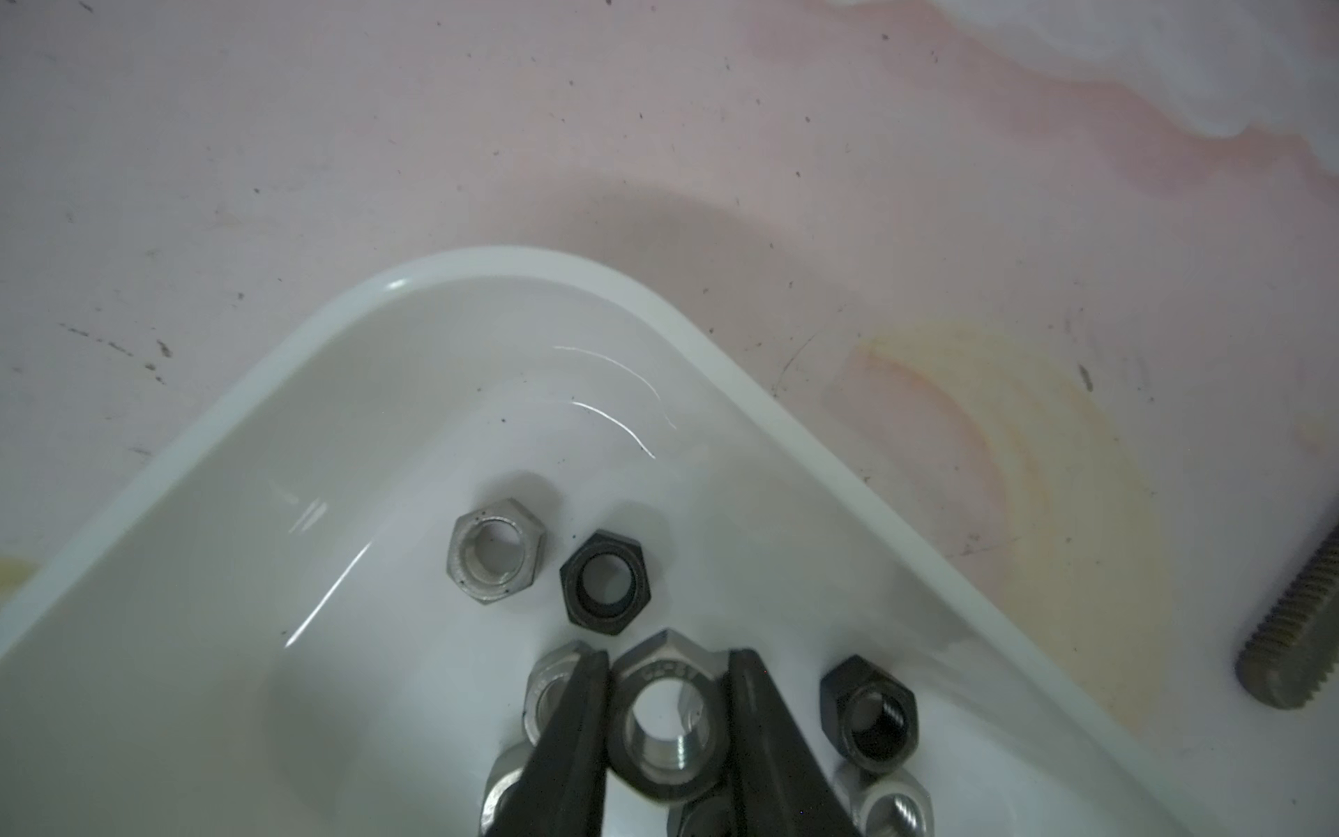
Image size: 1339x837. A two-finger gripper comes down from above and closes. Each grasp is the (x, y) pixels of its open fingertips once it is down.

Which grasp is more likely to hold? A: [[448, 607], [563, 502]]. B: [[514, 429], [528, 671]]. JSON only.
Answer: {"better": "A", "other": "blocked"}

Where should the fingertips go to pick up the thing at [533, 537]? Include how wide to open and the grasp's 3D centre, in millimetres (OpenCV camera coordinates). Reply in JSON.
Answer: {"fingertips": [[423, 609], [575, 488]], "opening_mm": 52, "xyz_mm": [-47, 36, 137]}

